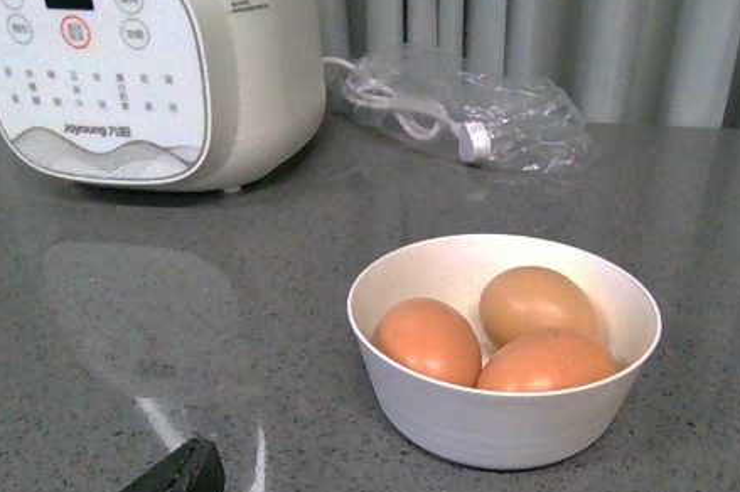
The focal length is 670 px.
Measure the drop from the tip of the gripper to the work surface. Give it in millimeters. Approx. 107 mm
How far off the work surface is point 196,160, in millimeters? Approx. 41 mm
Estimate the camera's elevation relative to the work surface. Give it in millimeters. Approx. 178 mm
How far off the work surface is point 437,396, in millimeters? Approx. 41 mm
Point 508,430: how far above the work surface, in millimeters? Approx. 29 mm
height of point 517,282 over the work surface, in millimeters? Approx. 42 mm
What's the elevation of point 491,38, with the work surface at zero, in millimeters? Approx. 77 mm
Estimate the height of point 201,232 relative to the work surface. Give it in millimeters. Approx. 0 mm
